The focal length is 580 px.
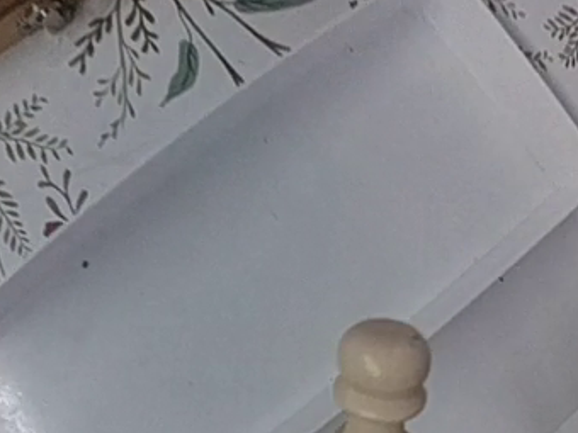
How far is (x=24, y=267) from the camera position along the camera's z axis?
0.19m

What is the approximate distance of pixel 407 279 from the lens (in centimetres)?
21.5

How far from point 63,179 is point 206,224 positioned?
0.194 feet

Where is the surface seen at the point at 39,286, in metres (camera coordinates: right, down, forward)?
(-0.096, 0.025, 0.208)

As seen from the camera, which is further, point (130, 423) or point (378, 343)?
point (130, 423)

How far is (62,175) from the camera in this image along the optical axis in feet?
0.70

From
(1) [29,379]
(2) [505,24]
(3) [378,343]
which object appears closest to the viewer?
(3) [378,343]

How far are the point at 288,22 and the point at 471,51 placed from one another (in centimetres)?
7.3

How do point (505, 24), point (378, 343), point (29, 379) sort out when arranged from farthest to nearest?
point (505, 24), point (29, 379), point (378, 343)

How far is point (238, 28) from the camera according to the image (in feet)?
0.73

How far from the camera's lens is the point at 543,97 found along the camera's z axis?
19.4 centimetres

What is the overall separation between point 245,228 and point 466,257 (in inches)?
3.36

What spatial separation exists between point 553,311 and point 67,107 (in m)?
0.21

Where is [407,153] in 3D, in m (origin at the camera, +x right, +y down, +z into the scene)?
(0.045, -0.024, 0.220)

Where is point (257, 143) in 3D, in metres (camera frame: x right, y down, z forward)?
(-0.012, -0.027, 0.217)

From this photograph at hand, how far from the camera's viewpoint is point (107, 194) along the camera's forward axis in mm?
201

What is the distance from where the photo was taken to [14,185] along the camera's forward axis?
0.21 metres

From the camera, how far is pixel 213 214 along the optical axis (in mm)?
213

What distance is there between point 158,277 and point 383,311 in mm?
84

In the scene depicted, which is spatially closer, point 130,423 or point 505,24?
point 130,423

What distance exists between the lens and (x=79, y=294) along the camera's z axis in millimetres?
207

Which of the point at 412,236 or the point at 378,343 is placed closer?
the point at 378,343

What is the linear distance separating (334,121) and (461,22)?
2.46 inches
